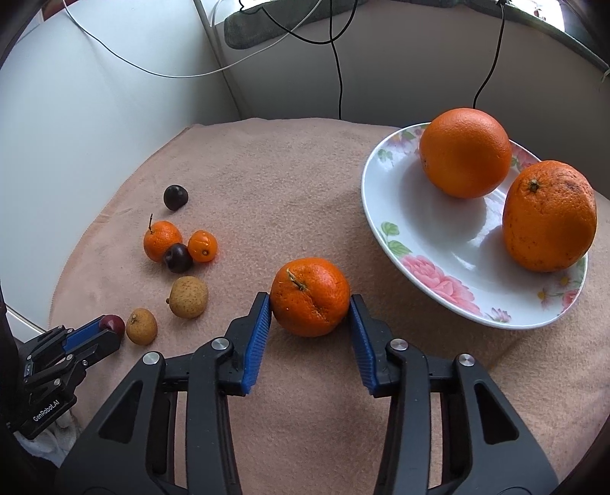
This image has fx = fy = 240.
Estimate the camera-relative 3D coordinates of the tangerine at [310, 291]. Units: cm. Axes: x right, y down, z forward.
0.2, 2.3, 10.4
